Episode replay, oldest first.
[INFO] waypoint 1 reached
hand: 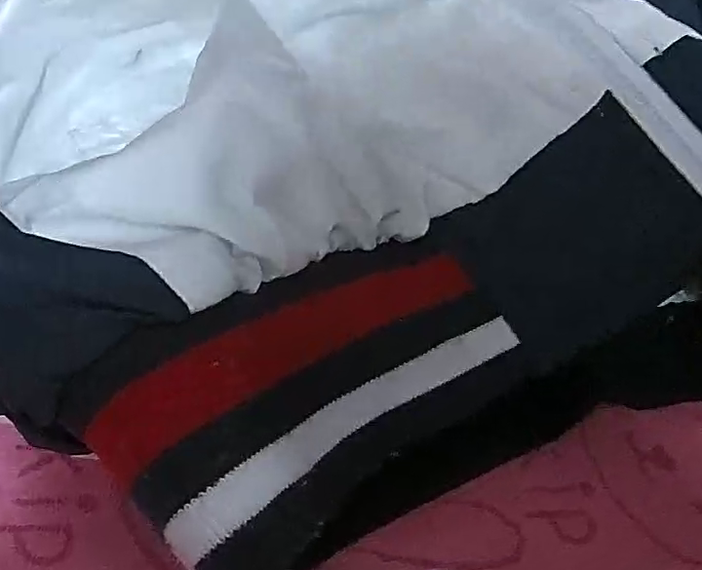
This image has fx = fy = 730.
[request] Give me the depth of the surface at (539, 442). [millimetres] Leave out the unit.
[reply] 200
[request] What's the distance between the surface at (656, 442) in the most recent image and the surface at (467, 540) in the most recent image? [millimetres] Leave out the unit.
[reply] 81
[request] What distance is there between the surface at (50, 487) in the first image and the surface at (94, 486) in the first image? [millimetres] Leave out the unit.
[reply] 11
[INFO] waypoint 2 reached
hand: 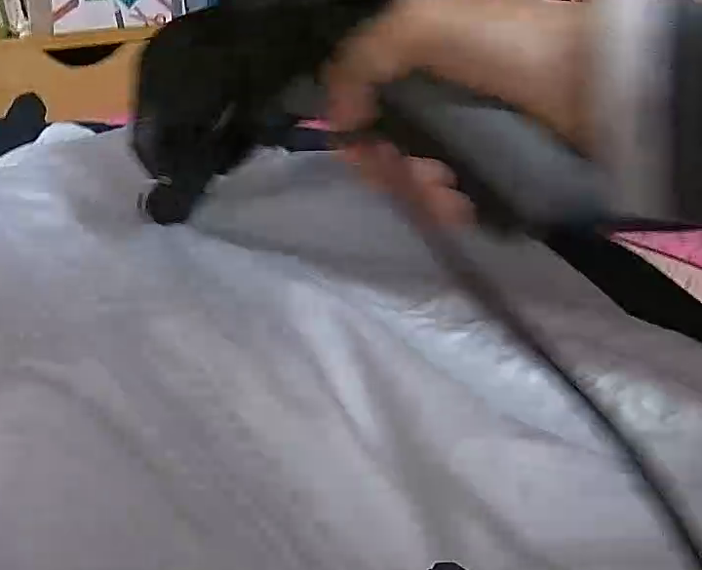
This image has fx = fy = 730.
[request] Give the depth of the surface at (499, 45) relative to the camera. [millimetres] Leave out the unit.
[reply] 196
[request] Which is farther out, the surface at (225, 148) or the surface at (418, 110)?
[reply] surface at (225, 148)
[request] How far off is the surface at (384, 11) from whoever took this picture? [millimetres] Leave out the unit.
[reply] 209
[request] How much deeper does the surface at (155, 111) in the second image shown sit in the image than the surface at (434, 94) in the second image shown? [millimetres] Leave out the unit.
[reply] 45
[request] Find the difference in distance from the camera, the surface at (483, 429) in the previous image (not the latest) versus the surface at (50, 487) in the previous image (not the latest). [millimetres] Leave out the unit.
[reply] 28
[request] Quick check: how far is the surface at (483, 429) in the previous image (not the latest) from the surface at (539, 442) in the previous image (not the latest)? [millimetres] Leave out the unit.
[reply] 23
